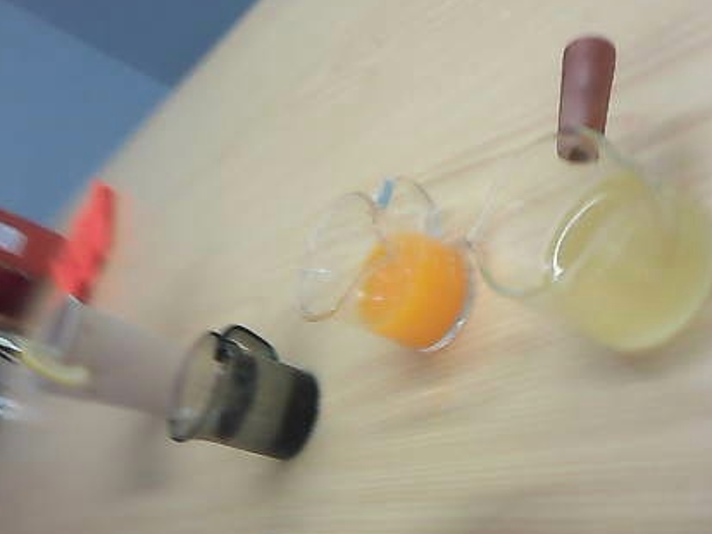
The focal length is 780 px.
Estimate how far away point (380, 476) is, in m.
0.358
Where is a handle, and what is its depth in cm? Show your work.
Pixel: (590, 54)
Edge pixels: (561, 96), (609, 100)
Apparent size = √((609 - 561)² + (100 - 96)²) = 48 px
Real size ≈ 1.6 cm
Distance from the camera = focal length · real size / apparent size = 780 · 1.6 / 48 = 26.0 cm
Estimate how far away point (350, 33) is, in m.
0.572
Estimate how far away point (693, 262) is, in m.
0.251
